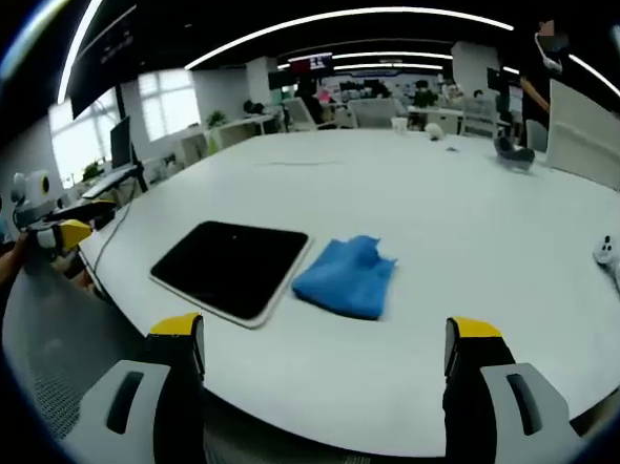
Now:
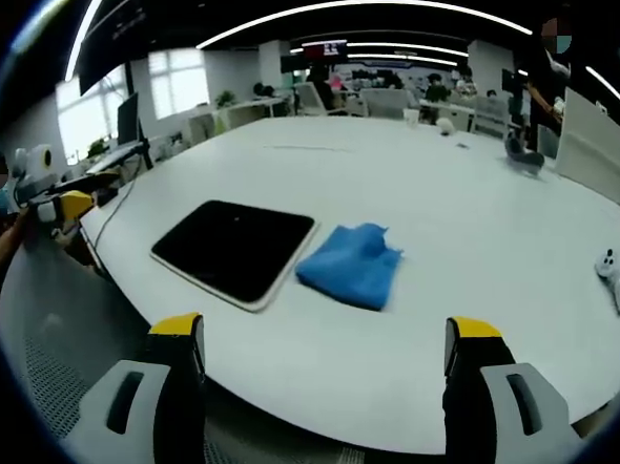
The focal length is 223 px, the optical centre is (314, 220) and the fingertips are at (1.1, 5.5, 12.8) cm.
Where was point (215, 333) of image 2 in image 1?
[216, 350]
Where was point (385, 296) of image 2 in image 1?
[380, 306]
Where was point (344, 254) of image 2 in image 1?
[339, 267]
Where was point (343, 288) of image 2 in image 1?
[339, 300]
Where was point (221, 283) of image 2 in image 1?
[220, 302]
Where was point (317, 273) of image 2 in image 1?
[313, 287]
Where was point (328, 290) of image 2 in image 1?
[325, 303]
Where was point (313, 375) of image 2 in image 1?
[314, 386]
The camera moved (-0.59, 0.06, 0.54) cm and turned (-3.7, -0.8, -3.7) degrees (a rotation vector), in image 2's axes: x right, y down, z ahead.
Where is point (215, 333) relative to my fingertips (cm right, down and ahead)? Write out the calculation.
Same point in image 1: (216, 350)
Lens distortion: too large to triangulate
Depth by eye ≈ 17.9 cm
Right of the camera ≈ -9.5 cm
Down from the camera ≈ 10.9 cm
From the fingertips = (right, down, depth) - fingertips = (-9.5, 10.9, 17.9) - (1.1, 5.5, 12.8) = (-10.6, 5.4, 5.1) cm
Between the fingers? no
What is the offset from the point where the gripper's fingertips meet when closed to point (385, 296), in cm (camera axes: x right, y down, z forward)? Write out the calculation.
Same point in image 1: (380, 306)
Lens distortion: small
Without the rotation = (380, 306) rotated by (3.7, 0.8, 3.7) degrees = (377, 294)
Disparity in x = 377 - 385 = -8 px, too small to triangulate
Depth by eye ≈ 19.1 cm
Right of the camera ≈ 6.6 cm
Down from the camera ≈ 7.1 cm
From the fingertips = (right, down, depth) - fingertips = (6.6, 7.1, 19.1) - (1.1, 5.5, 12.8) = (5.5, 1.6, 6.3) cm
Between the fingers? no
